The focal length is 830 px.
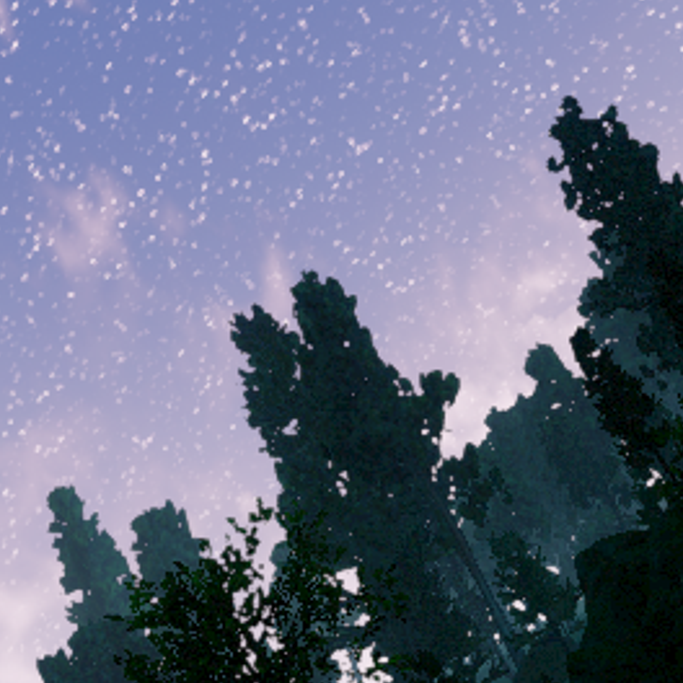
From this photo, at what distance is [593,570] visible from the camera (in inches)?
2374

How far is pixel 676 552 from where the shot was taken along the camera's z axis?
51816 millimetres

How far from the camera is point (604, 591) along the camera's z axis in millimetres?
55657

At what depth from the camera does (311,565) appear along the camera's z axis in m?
37.5
